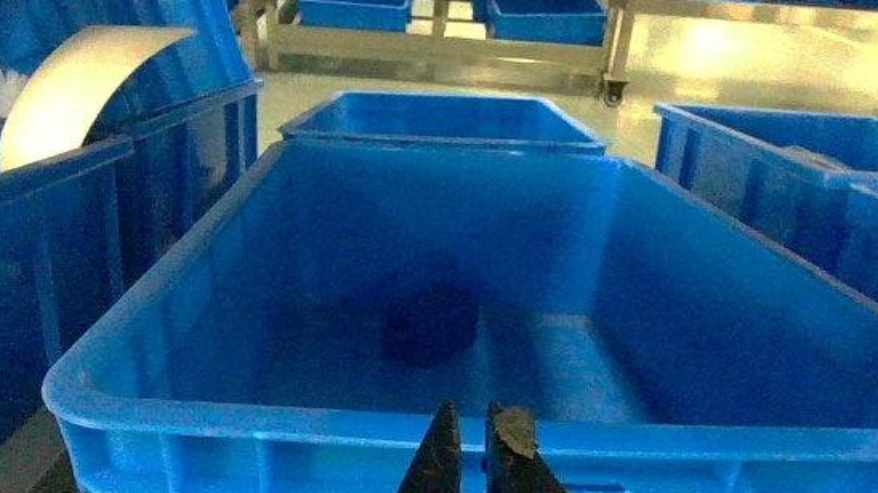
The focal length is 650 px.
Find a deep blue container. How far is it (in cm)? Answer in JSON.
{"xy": [369, 117], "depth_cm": 97.4}
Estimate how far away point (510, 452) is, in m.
0.09
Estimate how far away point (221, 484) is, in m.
0.19
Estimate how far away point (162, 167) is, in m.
0.64
